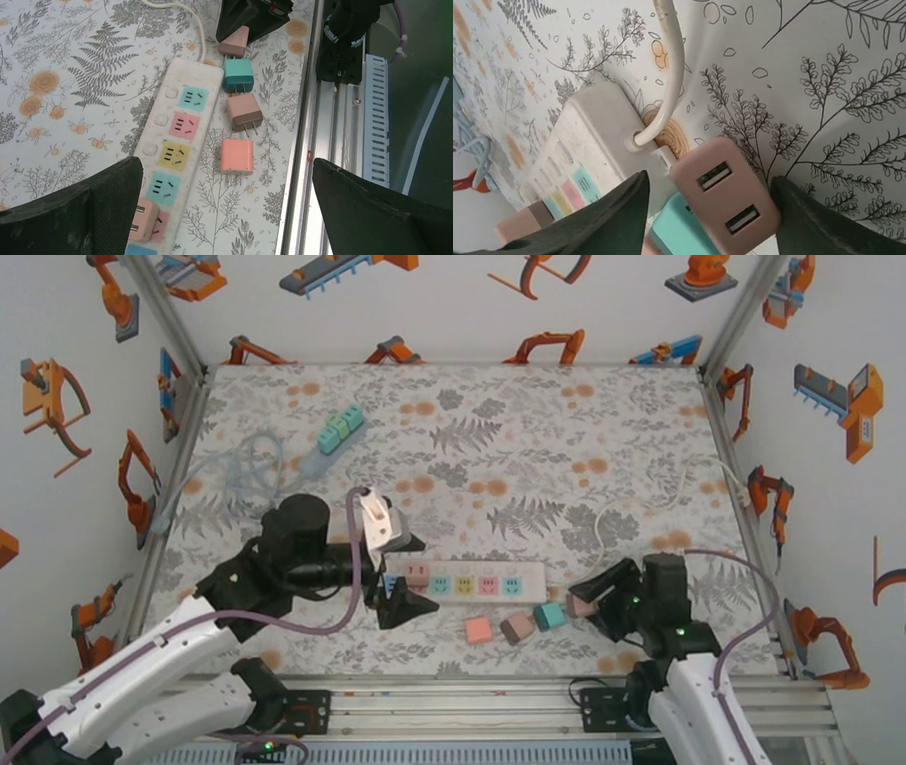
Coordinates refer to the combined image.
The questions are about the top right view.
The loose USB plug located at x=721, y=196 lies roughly 2.0cm from the fingertips.
